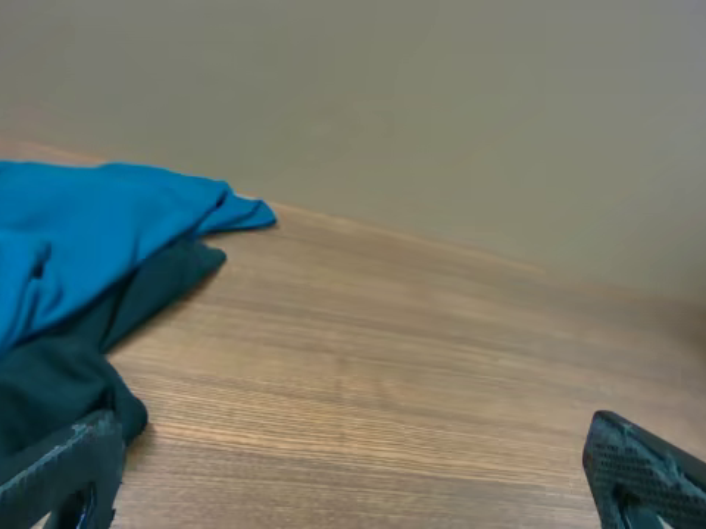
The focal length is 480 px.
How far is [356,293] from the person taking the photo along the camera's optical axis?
48.8 cm

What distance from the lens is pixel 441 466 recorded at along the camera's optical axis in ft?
1.078

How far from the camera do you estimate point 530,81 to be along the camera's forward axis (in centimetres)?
56.9

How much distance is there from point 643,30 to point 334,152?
387 mm

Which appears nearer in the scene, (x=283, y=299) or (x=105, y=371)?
(x=105, y=371)

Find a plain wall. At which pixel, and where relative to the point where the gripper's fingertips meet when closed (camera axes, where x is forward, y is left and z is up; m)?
[477,102], offset (0.482, -0.151, 0.232)

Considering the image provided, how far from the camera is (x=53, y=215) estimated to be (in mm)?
384

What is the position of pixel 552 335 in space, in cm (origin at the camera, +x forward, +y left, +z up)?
(54.0, -22.7, -8.1)

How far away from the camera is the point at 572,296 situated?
658mm

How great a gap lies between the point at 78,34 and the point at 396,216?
1.382 feet

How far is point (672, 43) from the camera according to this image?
556mm

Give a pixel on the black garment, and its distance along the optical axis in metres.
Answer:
[41, 397], 0.238 metres

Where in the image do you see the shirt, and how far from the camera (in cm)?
[19,272], 30.6 cm

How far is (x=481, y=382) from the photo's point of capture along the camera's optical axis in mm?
425

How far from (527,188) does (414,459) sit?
17.38 inches

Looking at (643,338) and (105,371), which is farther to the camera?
(643,338)

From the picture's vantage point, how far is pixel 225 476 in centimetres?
27.4

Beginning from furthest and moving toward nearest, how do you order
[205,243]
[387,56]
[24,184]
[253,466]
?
[387,56], [205,243], [24,184], [253,466]

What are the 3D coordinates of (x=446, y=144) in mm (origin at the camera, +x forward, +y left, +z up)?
(603, -118, 152)

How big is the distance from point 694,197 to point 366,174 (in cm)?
47.5
